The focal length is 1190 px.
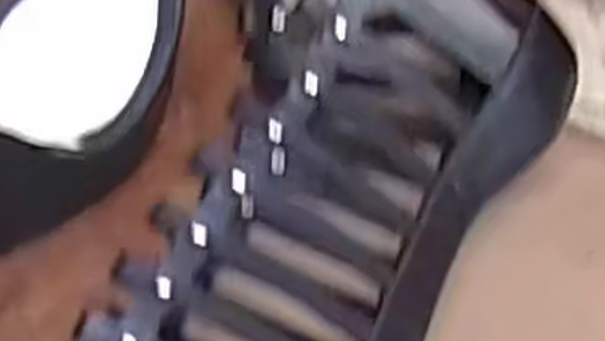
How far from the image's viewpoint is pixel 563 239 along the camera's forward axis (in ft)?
1.769

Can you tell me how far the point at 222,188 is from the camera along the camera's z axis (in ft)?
1.482

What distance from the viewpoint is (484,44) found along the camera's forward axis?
0.511 meters

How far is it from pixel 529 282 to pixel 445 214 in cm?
6.4

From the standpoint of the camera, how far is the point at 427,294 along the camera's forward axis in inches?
18.41

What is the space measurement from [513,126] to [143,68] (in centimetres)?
15.9

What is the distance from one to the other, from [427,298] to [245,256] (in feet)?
0.256

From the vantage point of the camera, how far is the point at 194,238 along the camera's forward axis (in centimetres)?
44.2

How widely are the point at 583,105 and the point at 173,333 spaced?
0.239 meters

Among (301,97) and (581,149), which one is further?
(581,149)

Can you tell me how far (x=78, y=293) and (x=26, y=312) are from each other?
23mm

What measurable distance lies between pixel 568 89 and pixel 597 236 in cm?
6.7

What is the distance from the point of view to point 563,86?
1.763 ft

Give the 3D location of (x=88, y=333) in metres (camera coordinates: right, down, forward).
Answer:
(-0.077, 0.059, 0.418)

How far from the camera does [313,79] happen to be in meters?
0.476

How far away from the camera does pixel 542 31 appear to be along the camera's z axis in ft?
1.724

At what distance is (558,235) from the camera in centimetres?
54.1

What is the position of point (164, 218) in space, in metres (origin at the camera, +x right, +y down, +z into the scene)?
(-0.052, 0.018, 0.446)

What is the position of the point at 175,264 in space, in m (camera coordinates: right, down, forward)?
(-0.047, 0.035, 0.434)
